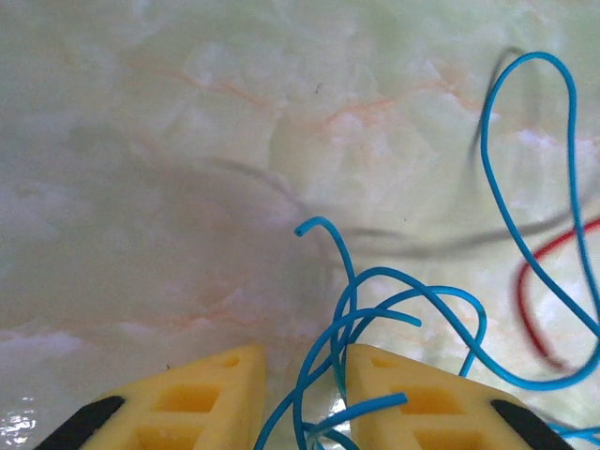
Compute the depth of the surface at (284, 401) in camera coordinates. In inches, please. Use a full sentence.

In camera coordinates, the surface at (284, 401) has a depth of 3.8 inches.

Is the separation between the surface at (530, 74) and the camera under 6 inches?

yes

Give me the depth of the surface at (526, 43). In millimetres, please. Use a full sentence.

From where the picture was taken, the surface at (526, 43) is about 121 millimetres away.

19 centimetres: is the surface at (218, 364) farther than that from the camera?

no

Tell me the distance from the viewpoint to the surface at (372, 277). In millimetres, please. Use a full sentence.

In camera coordinates, the surface at (372, 277) has a depth of 104 millimetres.

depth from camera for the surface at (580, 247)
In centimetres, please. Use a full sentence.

The camera is separated from the surface at (580, 247) by 12.7 centimetres.

